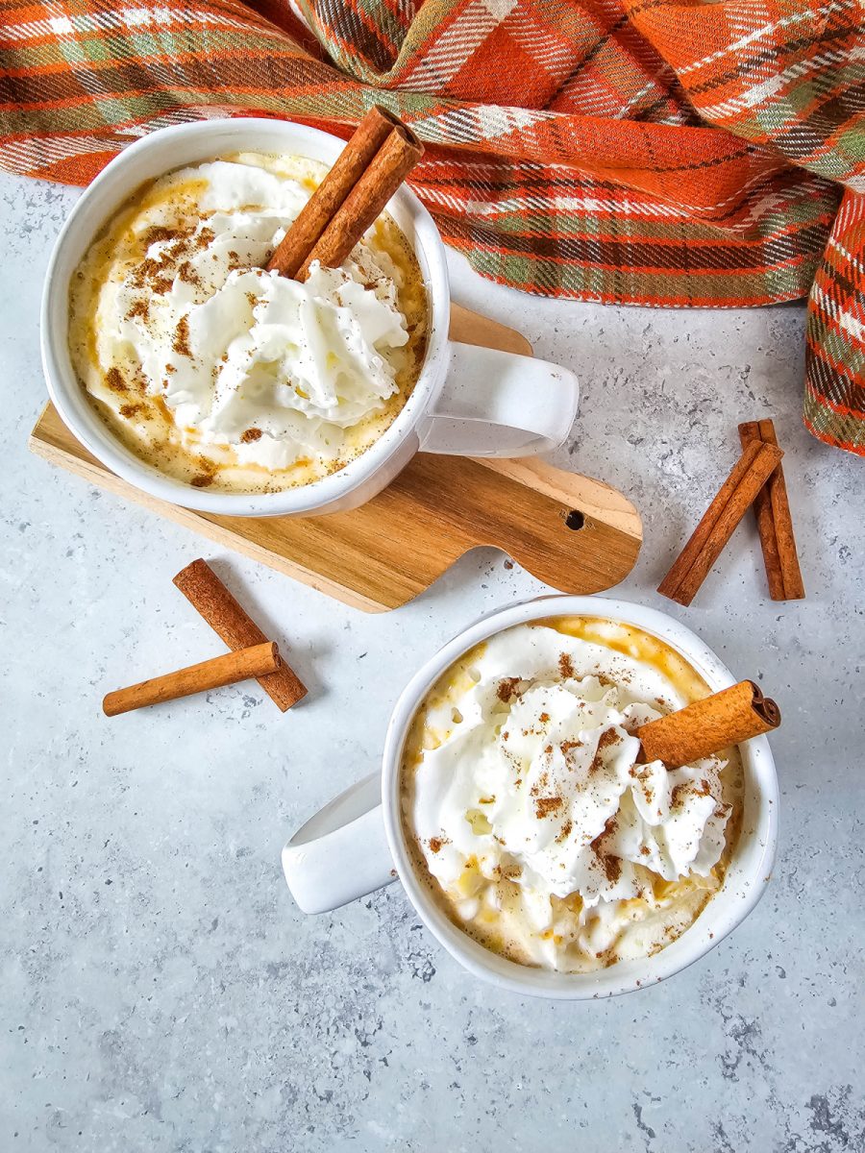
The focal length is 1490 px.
What is the depth value of the whipped cream swirl near (559, 784)? In inches, please. No need to be exact. Digits only. -> 17
Which one's further back, the wooden cutting board or the hot chocolate drink near (243, 330)? -> wooden cutting board
Tell me if the white mug near (425, 422) is farther away than the cinnamon stick near (774, 523). (yes/no) -> No.
What distance is the surface at (25, 403) from the camera at? In inches, please. No need to be exact. Digits only. -> 21
Which of the surface at (628, 51) and the surface at (178, 247) is at the front, depth-wise? -> surface at (178, 247)
From the hot chocolate drink near (243, 330), how far is the whipped cream swirl near (559, 784)? In inches, please. No need to be exact. Digits only. -> 6
please estimate depth for the surface at (640, 964)
In inches, please. No need to be exact. Digits only. -> 17
